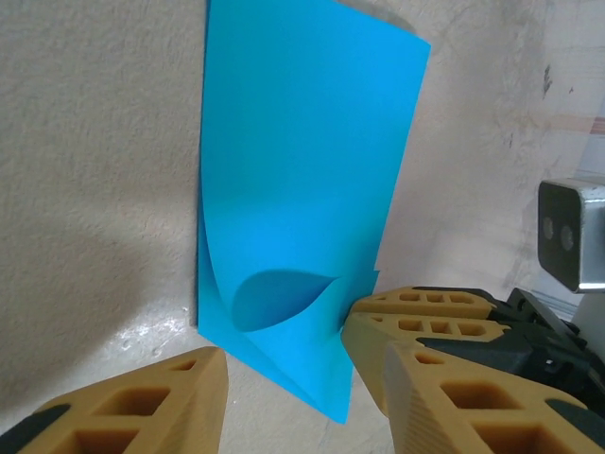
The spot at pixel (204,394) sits 7.6 centimetres from the camera.
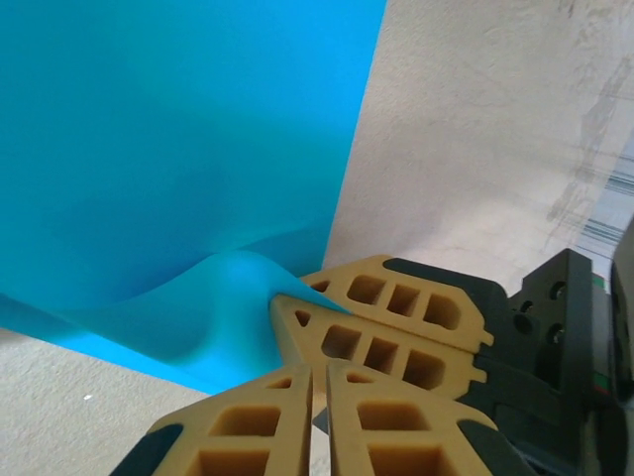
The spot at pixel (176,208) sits 9.5 centimetres from the camera.
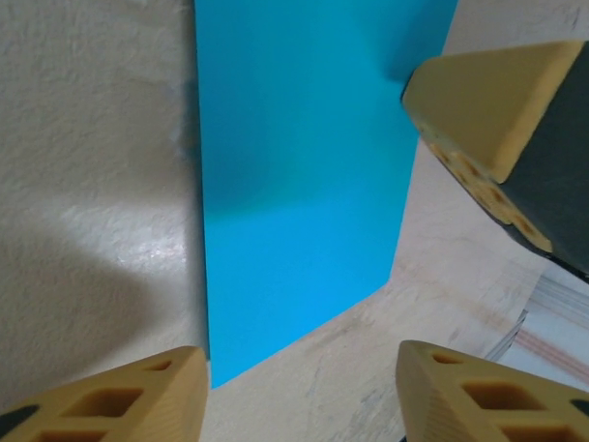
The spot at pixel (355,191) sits 13.4 centimetres from the camera.
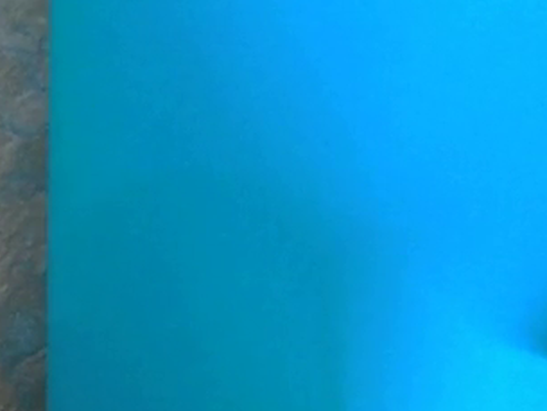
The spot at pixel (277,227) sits 8.1 centimetres from the camera.
